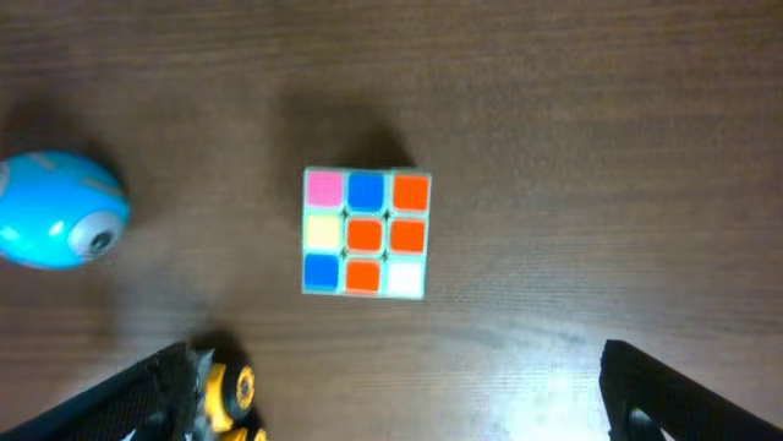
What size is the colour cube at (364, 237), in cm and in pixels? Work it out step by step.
Real size ≈ 5.6 cm
Edges: (362, 295), (368, 171)
Size in pixels = √((368 − 362)² + (295 − 171)²) = 124 px
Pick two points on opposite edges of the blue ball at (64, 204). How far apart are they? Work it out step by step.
Real size ≈ 5.7 cm
Edges: (64, 153), (64, 268)
Size in pixels = 268 − 153 = 115 px
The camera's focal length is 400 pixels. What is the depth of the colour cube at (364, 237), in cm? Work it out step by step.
Depth = focal length × real size ÷ size in pixels = 400 × 5.6 ÷ 124 = 18.1 cm
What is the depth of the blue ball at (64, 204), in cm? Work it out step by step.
Depth = focal length × real size ÷ size in pixels = 400 × 5.7 ÷ 115 = 19.8 cm
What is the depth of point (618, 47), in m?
0.217
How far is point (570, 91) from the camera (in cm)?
22.1
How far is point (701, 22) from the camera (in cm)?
21.4
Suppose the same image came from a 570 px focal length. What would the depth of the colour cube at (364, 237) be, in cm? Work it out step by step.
Depth = focal length × real size ÷ size in pixels = 570 × 5.6 ÷ 124 = 25.7 cm
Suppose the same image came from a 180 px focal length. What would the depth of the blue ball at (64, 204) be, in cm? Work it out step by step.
Depth = focal length × real size ÷ size in pixels = 180 × 5.7 ÷ 115 = 8.9 cm
